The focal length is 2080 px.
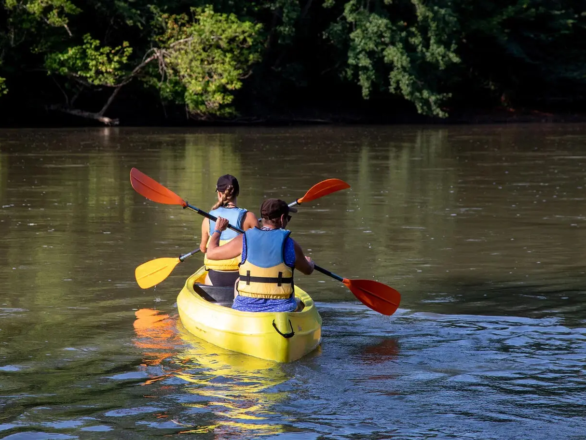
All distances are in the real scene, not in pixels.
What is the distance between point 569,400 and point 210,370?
8.50 feet

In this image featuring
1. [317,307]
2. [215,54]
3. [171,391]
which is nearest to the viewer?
[171,391]

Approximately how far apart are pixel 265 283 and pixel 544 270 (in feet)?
21.3

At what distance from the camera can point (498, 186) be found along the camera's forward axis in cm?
3545

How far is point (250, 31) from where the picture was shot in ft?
228

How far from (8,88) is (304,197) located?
183 ft

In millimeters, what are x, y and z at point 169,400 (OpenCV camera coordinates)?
(-732, 1067, 12352)

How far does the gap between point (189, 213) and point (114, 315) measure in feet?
39.1

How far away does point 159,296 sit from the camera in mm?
18472

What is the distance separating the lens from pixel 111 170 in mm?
40744

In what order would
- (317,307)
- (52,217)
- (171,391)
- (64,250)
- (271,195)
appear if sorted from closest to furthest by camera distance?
1. (171,391)
2. (317,307)
3. (64,250)
4. (52,217)
5. (271,195)

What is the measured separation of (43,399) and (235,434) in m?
1.65

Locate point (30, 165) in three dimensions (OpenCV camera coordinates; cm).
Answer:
(-536, -111, 4254)

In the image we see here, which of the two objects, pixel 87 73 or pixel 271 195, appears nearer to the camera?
pixel 271 195

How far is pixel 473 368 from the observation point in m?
13.5

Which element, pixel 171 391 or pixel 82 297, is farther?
pixel 82 297

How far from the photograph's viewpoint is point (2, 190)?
111 ft

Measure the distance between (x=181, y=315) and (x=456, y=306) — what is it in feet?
8.06

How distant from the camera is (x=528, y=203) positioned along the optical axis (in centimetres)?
3084

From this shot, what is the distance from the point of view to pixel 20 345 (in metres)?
14.7

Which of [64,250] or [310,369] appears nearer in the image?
[310,369]

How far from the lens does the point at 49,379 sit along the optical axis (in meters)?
13.1

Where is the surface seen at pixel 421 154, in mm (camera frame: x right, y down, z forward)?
(3065, -1556, 49819)
